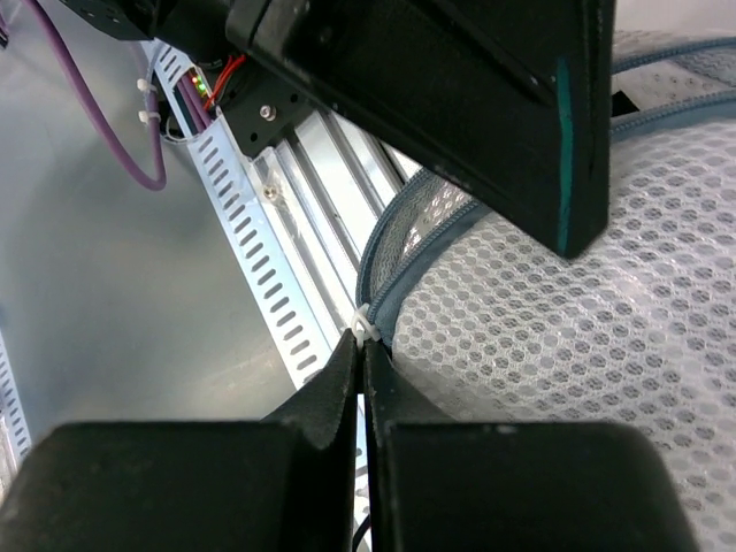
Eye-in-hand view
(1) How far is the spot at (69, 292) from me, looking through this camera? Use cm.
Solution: About 43.6cm
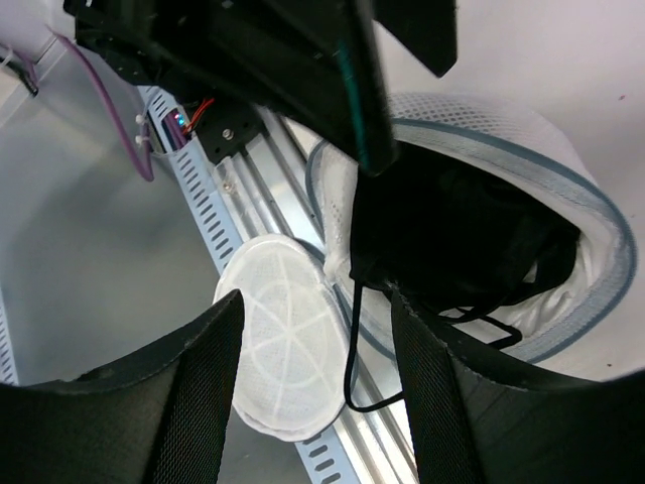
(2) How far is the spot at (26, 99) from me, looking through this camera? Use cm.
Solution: About 61.0cm
